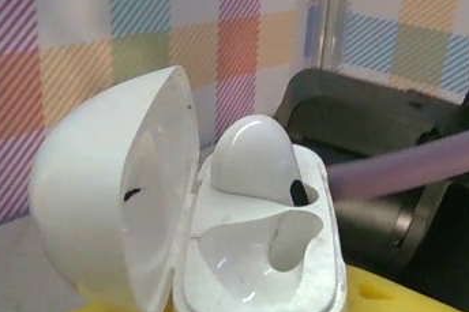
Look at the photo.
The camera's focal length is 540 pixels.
### From the camera's own point of view, is the lid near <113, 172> toward its right or left? Format: JSON
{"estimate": "left"}

### To separate the lid from the white earbud near <254, 158> by inserting the gripper between them, on which side of the white earbud near <254, 158> does it enter in the image, left or right? Format: JSON
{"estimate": "left"}

